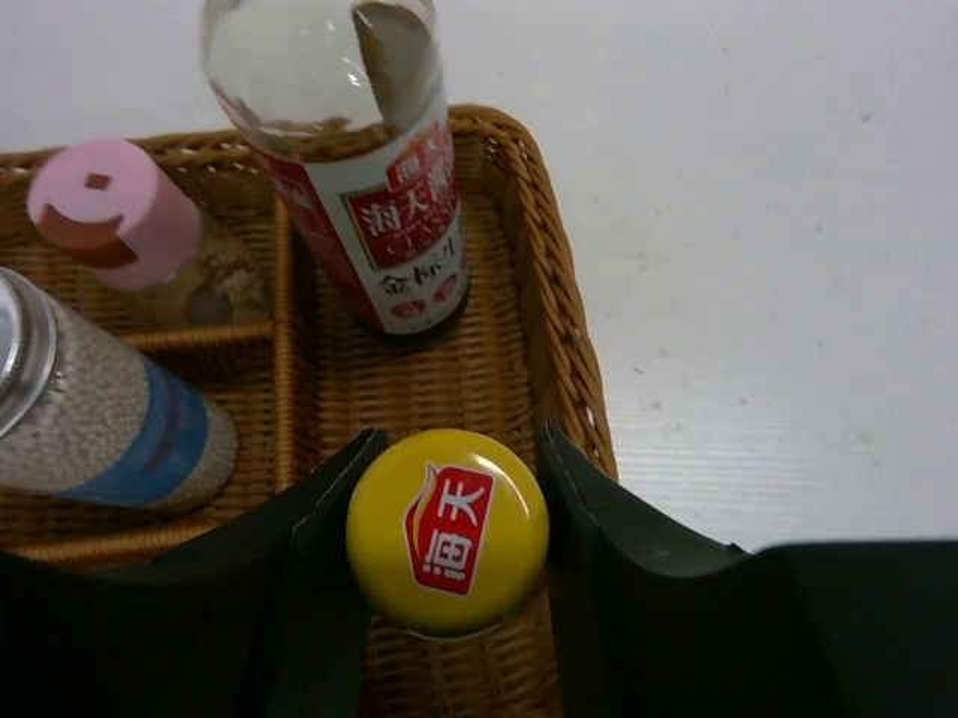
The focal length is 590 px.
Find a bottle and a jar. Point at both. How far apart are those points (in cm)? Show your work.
Bottle: pixel (446, 522), depth ≈ 9.2 cm
Jar: pixel (101, 201), depth ≈ 20.9 cm
Offset across the image ≈ 15.5 cm
Depth offset = 20.9 - 9.2 = 11.7 cm
Straight-line distance = sqrt(offset across the image^2 + depth offset^2) = sqrt(15.5^2 + 11.7^2) = 19.4 cm
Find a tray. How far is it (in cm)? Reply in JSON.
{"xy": [304, 380], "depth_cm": 26.7}
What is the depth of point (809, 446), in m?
0.29
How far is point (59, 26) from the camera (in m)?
0.39
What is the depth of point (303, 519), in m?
0.09
